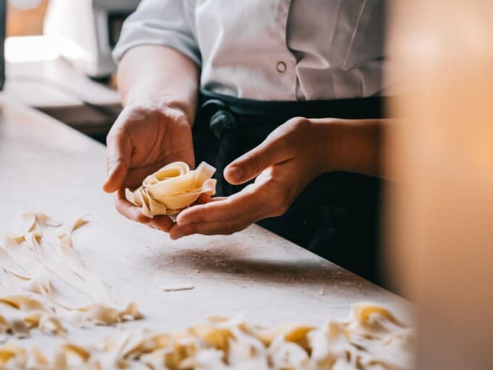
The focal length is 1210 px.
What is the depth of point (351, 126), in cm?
121.4
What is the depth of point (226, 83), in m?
1.35
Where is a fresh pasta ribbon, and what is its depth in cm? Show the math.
Position in the image: (173, 188)
Opposite edges: (131, 202), (215, 171)
Apparent size = √((215 − 131)² + (202 − 171)²) = 90 px
Real size ≈ 8.5 cm
Distance = focal length × real size / apparent size = 1210 × 8.5 / 90 = 114.3 cm
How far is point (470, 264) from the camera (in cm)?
64.4
